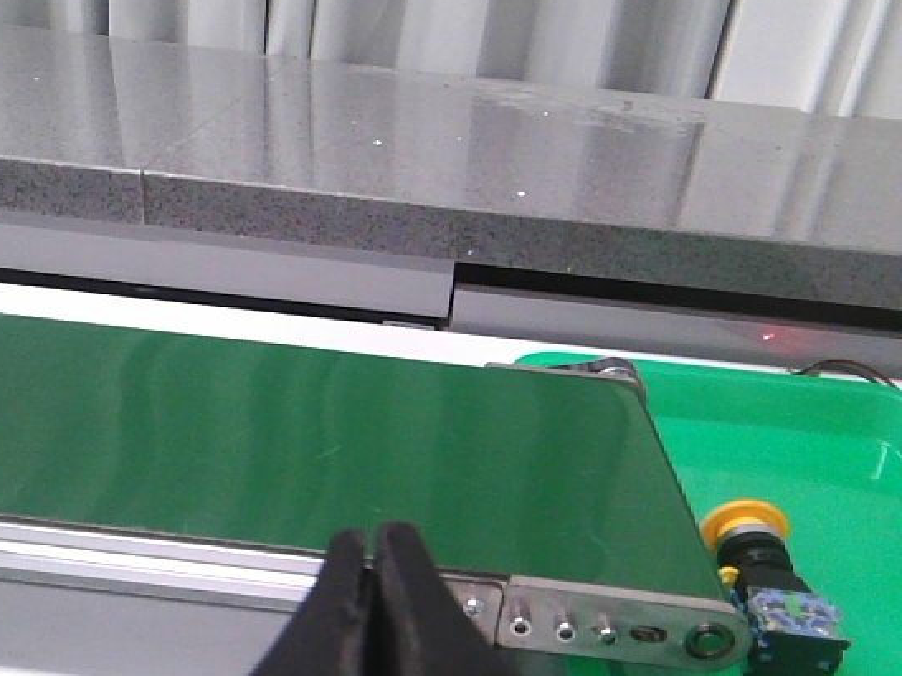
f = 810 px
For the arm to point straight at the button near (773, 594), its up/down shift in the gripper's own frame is thirteen centimetres down.
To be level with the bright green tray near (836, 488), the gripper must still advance thirty-one centimetres.
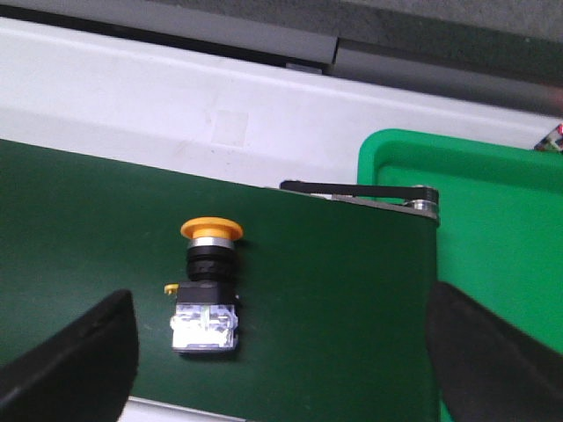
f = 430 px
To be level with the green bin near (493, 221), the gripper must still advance twenty-six centimetres.
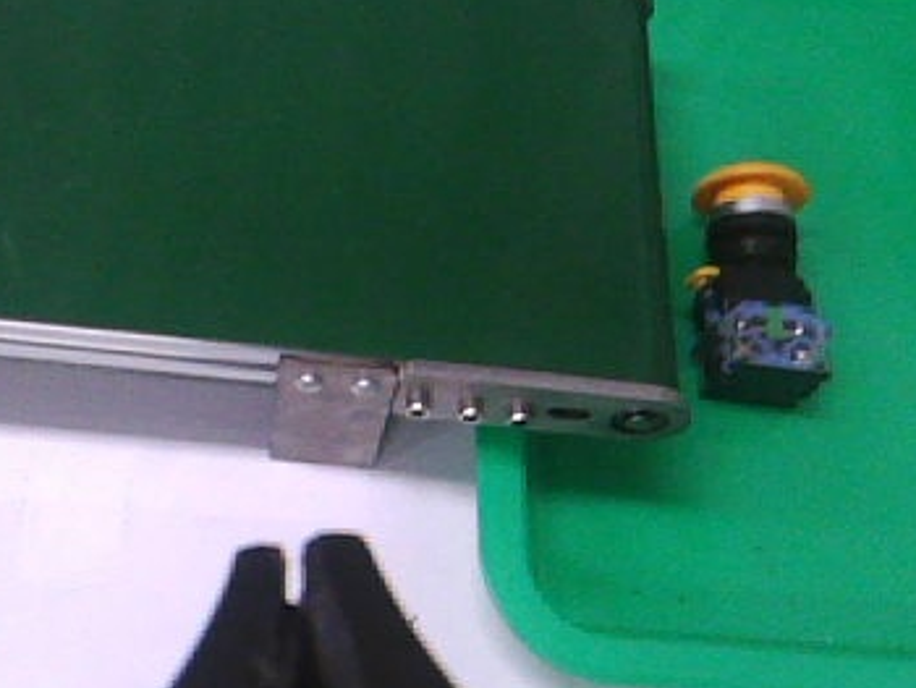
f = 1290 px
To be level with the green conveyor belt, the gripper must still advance twenty-seven centimetres.
